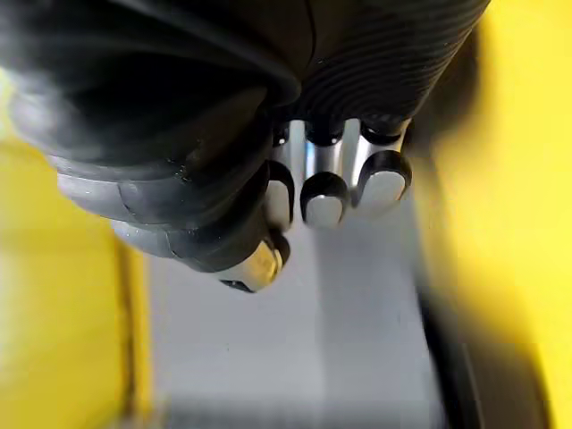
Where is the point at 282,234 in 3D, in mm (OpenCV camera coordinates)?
(2, 4, 126)

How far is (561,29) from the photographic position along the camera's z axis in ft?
0.35

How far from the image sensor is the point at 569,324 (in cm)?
11.6

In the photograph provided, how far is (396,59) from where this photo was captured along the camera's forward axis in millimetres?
74

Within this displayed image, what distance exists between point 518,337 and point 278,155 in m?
0.16

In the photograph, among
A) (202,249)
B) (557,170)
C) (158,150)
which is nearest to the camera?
(158,150)

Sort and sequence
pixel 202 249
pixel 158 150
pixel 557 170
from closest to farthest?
pixel 158 150 < pixel 202 249 < pixel 557 170

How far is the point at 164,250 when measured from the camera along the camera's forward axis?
84 mm

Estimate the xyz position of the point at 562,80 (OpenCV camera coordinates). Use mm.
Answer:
(119, -61, 110)

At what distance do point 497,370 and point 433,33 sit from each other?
184 millimetres

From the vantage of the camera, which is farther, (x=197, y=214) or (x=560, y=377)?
(x=560, y=377)

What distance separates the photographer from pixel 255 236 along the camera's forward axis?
0.10 m

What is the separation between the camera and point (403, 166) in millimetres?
112

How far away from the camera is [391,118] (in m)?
0.10

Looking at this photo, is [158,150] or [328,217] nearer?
[158,150]

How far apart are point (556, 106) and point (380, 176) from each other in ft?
0.27

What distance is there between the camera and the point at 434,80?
8.4cm

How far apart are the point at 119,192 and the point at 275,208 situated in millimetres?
67

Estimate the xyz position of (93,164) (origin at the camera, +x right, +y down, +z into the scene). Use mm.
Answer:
(-38, -12, 55)

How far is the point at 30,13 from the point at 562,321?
0.20m

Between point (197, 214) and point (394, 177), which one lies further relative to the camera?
point (394, 177)

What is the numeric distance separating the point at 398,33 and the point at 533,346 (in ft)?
0.52

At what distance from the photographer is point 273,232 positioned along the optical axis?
0.12 m
